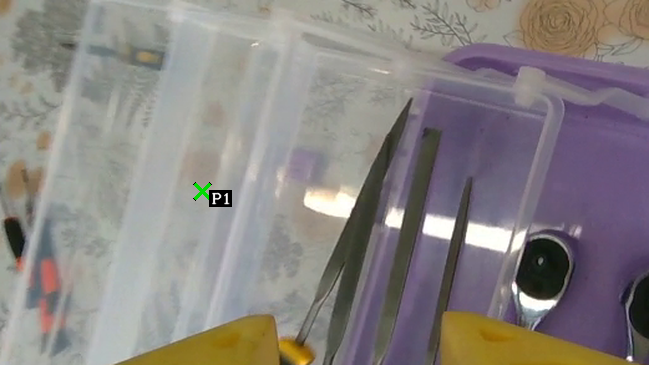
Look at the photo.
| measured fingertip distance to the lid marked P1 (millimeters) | 141 |
